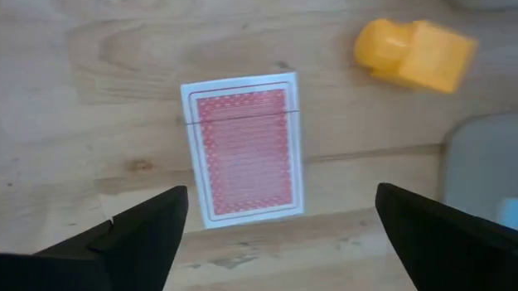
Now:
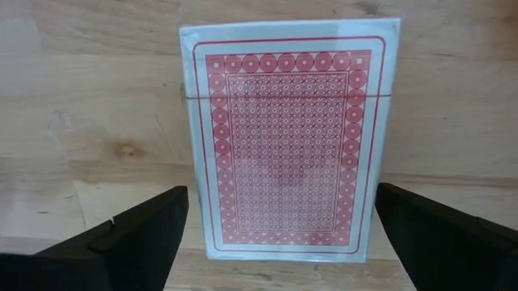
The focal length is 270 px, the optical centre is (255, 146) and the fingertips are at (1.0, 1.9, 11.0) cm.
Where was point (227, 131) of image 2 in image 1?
[212, 141]
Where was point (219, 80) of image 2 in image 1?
[205, 112]
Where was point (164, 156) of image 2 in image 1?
[167, 166]
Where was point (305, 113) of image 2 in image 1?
[255, 125]
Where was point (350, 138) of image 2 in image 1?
[282, 136]
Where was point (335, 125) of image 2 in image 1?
[272, 130]
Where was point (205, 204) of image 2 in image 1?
[201, 190]
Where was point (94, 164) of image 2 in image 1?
[114, 180]
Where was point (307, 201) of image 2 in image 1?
[264, 178]
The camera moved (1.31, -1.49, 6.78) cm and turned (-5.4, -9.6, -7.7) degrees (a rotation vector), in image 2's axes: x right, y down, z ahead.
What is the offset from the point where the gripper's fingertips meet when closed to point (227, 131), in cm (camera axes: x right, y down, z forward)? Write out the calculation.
In image 1: (212, 141)
Lens distortion: small
Without the rotation = (212, 141) rotated by (5.4, 9.6, 7.7) degrees = (260, 113)
Parallax in x = 260 - 227 = 33 px
Pixels from centre = 260 - 255 = 5 px
Depth = (focal length * move right - pixels from centre * move ahead) / parallax = (270 * 1.31 - 5 * 6.78) / 33 = (353.7 - 33.9) / 33 = 319.8 / 33 = 9.7 cm
Right of the camera = (x - centre x) * depth / focal length = (227 - 255) * 9.7 / 270 = -1.0 cm
Down from the camera = (y - centre y) * depth / focal length = (131 - 146) * 9.7 / 270 = -0.5 cm
From the fingertips = (right, down, depth) - fingertips = (-1.0, -0.5, 9.7) - (1.0, 1.9, 11.0) = (-2.0, -2.4, -1.3) cm
Would the fingertips close on that exact spot? no
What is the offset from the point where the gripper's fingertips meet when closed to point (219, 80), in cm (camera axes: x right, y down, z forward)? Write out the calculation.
In image 1: (205, 112)
Lens distortion: small
Without the rotation = (205, 112) rotated by (5.4, 9.6, 7.7) degrees = (257, 83)
Parallax in x = 257 - 219 = 38 px
Pixels from centre = 257 - 255 = 2 px
Depth = (focal length * move right - pixels from centre * move ahead) / parallax = (270 * 1.31 - 2 * 6.78) / 38 = (353.7 - 13.56) / 38 = 340.14 / 38 = 9.0 cm
Right of the camera = (x - centre x) * depth / focal length = (219 - 255) * 9.0 / 270 = -1.2 cm
Down from the camera = (y - centre y) * depth / focal length = (80 - 146) * 9.0 / 270 = -2.2 cm
From the fingertips = (right, down, depth) - fingertips = (-1.2, -2.2, 9.0) - (1.0, 1.9, 11.0) = (-2.2, -4.1, -2.0) cm
Would the fingertips close on that exact spot? no
